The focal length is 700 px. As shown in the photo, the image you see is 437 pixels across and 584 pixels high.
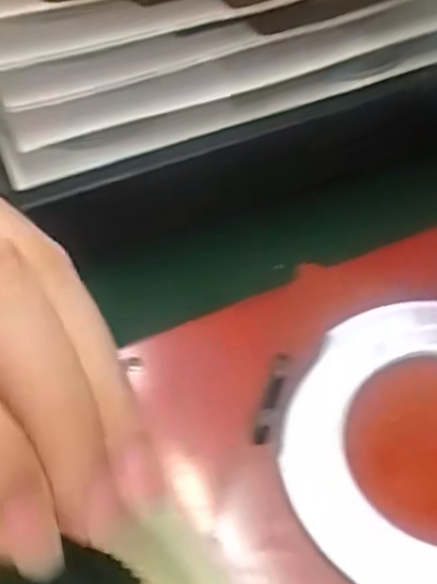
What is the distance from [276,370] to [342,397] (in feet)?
0.108

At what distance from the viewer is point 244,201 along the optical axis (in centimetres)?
45.8

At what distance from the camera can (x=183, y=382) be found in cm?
32.2

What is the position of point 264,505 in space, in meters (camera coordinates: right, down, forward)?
(0.017, 0.080, 0.261)

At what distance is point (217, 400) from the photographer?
1.003 ft

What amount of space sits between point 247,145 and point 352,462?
0.212 metres

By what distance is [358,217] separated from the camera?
521mm

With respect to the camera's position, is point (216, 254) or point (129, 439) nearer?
point (129, 439)

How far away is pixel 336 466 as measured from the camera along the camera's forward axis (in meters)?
0.268

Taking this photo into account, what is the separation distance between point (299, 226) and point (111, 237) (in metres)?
0.144

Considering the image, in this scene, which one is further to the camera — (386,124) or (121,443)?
(386,124)

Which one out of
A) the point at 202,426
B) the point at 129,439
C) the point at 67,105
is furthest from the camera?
the point at 67,105

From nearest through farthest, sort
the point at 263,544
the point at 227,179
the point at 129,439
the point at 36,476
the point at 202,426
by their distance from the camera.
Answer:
the point at 36,476 < the point at 129,439 < the point at 263,544 < the point at 202,426 < the point at 227,179

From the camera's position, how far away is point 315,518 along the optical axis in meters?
0.255

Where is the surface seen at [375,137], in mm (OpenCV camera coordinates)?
(103, -101, 448)

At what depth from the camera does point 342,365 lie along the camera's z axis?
0.295m

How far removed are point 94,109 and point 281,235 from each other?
0.571ft

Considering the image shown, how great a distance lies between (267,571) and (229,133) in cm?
24.9

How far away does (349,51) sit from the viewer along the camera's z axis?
0.423 metres

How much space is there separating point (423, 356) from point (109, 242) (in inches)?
8.83

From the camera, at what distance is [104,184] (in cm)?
39.0

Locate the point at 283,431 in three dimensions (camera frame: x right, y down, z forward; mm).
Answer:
(27, 56, 280)

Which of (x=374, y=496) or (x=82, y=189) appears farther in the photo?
(x=82, y=189)
